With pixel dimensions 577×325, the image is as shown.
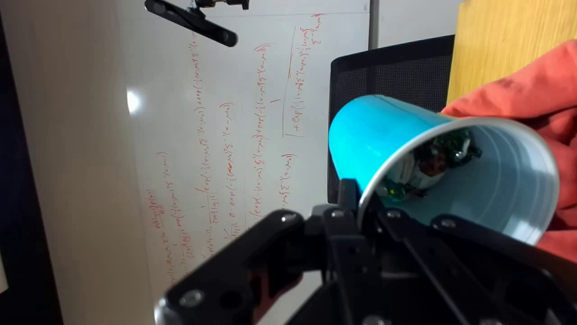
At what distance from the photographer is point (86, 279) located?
2287 millimetres

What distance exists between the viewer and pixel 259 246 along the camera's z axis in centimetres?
10.6

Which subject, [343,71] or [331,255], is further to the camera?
[343,71]

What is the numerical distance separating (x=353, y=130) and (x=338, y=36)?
4.729 feet

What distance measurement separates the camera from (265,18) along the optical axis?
154.7 centimetres

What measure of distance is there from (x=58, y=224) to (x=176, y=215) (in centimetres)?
91.5

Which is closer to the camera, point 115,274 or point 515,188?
point 515,188

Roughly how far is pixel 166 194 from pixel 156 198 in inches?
3.15

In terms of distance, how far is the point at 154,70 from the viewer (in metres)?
1.741

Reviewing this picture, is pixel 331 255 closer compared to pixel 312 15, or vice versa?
pixel 331 255

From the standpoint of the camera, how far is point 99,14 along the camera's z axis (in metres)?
1.725

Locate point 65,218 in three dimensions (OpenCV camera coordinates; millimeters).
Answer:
(-1489, 361, 2181)

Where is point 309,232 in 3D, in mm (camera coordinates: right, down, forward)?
(6, 25, 119)

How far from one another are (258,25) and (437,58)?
3.435 feet

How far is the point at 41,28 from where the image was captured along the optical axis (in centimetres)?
182.4

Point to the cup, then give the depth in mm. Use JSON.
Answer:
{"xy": [383, 130], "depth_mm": 159}

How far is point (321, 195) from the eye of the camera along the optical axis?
5.622 ft

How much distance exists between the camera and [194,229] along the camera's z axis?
76.77 inches
